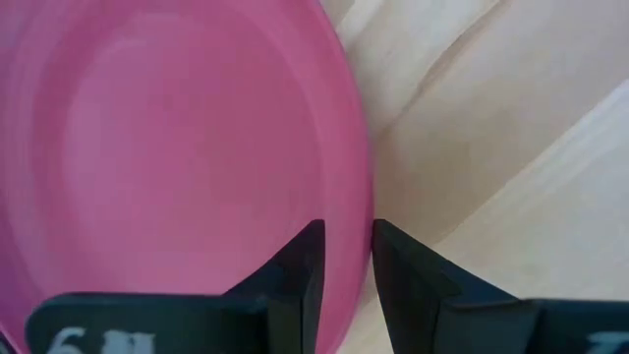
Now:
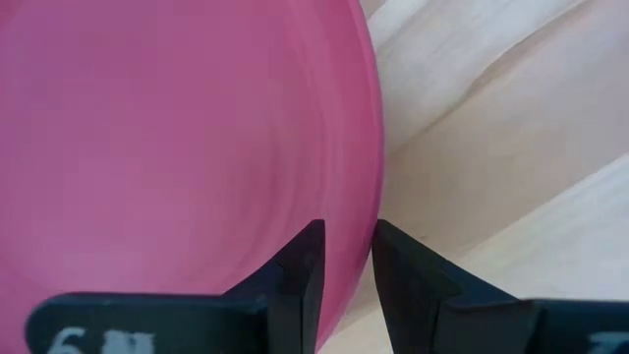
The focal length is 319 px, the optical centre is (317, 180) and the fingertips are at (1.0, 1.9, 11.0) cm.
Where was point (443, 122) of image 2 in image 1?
[404, 118]
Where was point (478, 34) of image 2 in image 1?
[420, 35]
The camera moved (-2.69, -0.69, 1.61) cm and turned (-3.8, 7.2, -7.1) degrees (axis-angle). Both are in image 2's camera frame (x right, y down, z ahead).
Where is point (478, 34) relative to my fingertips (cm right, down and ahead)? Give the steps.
In image 1: (420, 35)
Lens distortion: small
Corrected for the turn = (420, 35) rotated by (3.8, -7.2, 7.1) degrees = (398, 26)
Shift in x = 398 - 478 = -80 px
Pixels from centre = 398 - 317 = 81 px
Depth = (focal length * move right - pixels from centre * move ahead) / shift = (319 * (-2.69) - 81 * 1.61) / (-80) = (-858.11 - 130.41) / (-80) = -988.52 / (-80) = 12.4 cm
Right of the camera = (x - centre x) * depth / focal length = (478 - 317) * 12.4 / 319 = 6.3 cm
Down from the camera = (y - centre y) * depth / focal length = (34 - 180) * 12.4 / 319 = -5.7 cm
From the fingertips = (right, down, depth) - fingertips = (6.3, -5.7, 12.4) - (1.0, 1.9, 11.0) = (5.3, -7.6, 1.4) cm
Is that point where the fingertips would close? no
